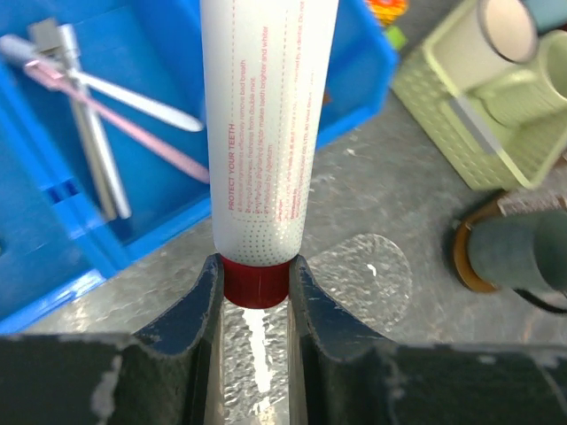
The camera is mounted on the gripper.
Prompt: Quick one: depth of point [320, 64]?
Response: 103 millimeters.

Prompt: Quick one: depth of point [370, 264]?
Response: 454 millimeters.

Prompt: Quick one: depth of point [88, 374]?
Response: 33 millimeters.

Prompt: Quick one: depth of point [166, 319]?
Response: 83 millimeters.

Prompt: Quick one: depth of point [34, 190]?
Response: 327 millimeters.

Prompt: Quick one: depth of point [454, 246]?
Response: 474 millimeters.

Prompt: Compute the depth of point [54, 22] in camera coordinates.
Response: 319 millimeters.

